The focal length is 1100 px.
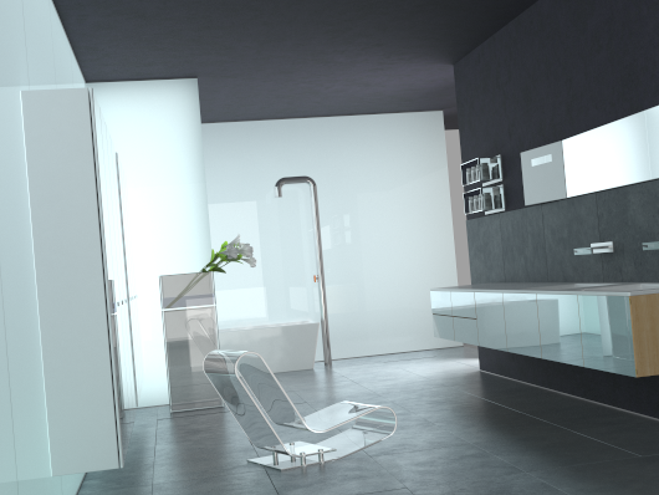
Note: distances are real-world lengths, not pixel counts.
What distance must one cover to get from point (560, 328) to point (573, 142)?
81.4 inches

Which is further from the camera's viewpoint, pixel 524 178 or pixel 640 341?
pixel 524 178

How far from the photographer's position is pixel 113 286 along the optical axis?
281 inches

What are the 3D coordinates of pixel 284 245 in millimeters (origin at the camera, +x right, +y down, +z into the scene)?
(-686, -29, 17048)

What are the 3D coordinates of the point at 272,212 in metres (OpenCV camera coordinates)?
(-0.86, -0.54, 17.05)

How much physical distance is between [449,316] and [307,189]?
19.1ft

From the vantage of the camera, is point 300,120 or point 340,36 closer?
point 340,36

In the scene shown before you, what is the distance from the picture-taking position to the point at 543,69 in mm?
10383

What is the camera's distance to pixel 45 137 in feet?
21.4

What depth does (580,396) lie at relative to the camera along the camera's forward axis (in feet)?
33.2

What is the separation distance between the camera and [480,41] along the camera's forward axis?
40.0ft

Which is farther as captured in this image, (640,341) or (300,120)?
(300,120)

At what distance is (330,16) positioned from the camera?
10.5 metres

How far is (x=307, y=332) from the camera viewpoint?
52.1 feet

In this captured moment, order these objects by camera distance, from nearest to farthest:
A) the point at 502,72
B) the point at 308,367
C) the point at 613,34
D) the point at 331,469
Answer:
the point at 331,469
the point at 613,34
the point at 502,72
the point at 308,367

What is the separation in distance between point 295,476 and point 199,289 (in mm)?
4911

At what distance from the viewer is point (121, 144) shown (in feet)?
42.6

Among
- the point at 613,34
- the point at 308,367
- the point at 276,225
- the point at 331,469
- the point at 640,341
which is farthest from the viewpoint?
the point at 276,225

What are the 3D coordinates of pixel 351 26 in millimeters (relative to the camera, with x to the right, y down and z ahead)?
(220, -2195, 10984)

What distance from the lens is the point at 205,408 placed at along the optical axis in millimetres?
12231

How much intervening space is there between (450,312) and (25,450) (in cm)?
681

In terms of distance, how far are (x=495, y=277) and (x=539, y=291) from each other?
3.67 m

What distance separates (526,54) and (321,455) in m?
4.85
